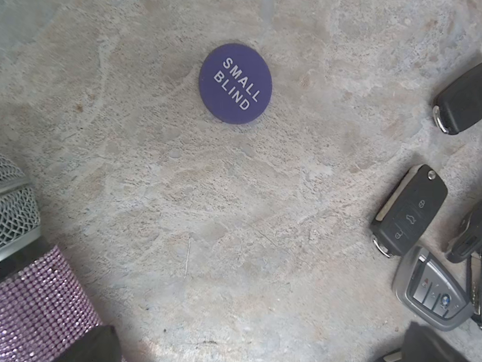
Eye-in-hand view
Question: Tapping the purple disc on its right side as the camera sees it: will that move the purple disc away from the purple rhinestone-covered cylinder at pixel (36, 312)?
Answer: No.

Question: If a detector's box for the purple disc landed squarely on the purple rhinestone-covered cylinder at pixel (36, 312), is the box displaced to the right or left of where it belongs?
Answer: Left.

